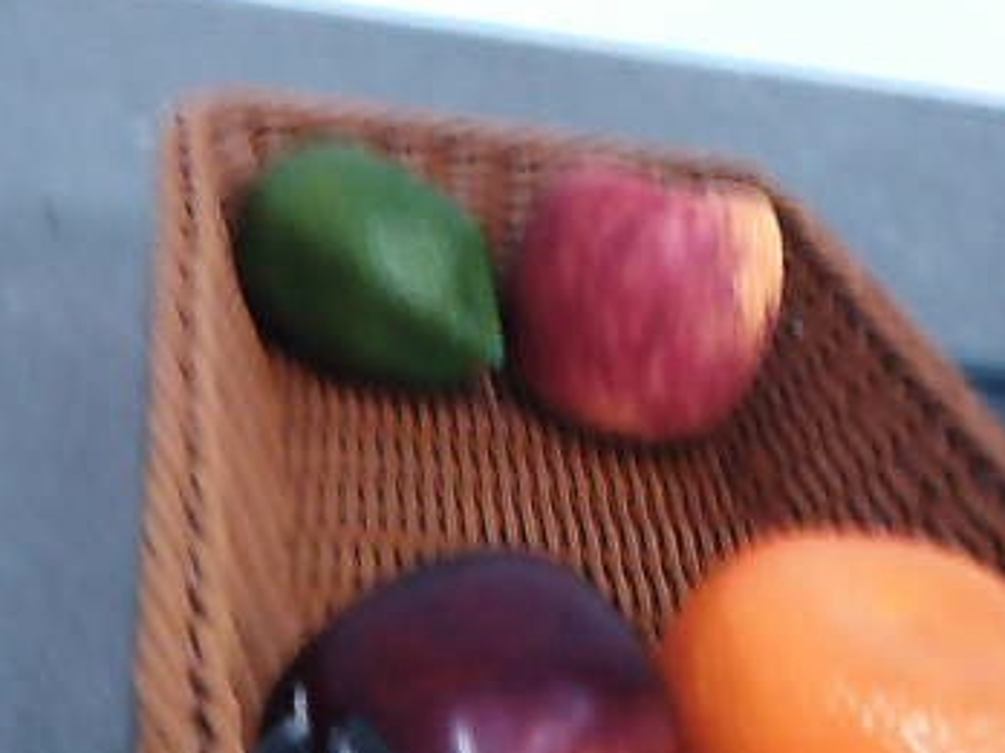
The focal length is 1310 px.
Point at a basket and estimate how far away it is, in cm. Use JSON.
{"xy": [298, 486], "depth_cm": 33.0}
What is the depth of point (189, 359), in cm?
26.8
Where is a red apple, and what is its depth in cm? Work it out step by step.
Position in the image: (645, 284)
Opposite edges: (509, 280), (771, 324)
Span in the image = sqrt((771 - 509)^2 + (324 - 280)^2) = 266 px
Actual span ≈ 6.9 cm
Distance = focal length * actual span / span in the image = 1310 * 6.9 / 266 = 34.0 cm
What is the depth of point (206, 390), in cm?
25.7
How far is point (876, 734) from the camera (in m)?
0.210
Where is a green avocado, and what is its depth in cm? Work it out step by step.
Position in the image: (368, 269)
Opposite edges: (239, 226), (497, 303)
Span in the image = sqrt((497 - 239)^2 + (303 - 226)^2) = 269 px
Actual span ≈ 7.4 cm
Distance = focal length * actual span / span in the image = 1310 * 7.4 / 269 = 36.0 cm
